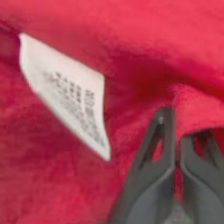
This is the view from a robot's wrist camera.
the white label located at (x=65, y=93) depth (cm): 9.5
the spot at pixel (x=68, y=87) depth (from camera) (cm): 9.6
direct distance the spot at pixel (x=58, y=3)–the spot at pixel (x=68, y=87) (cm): 2.4
